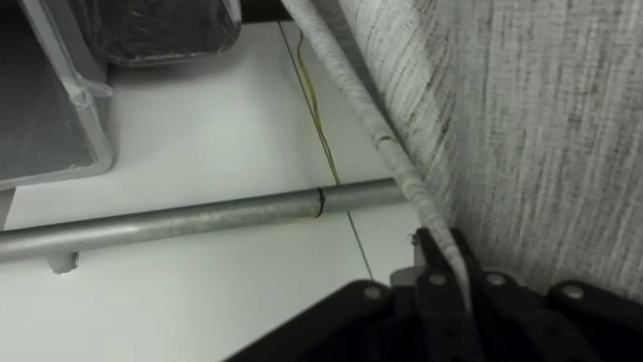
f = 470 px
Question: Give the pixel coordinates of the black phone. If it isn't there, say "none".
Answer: none

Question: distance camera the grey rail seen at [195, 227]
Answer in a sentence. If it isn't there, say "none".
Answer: The grey rail seen at [195, 227] sits about 72.6 cm away.

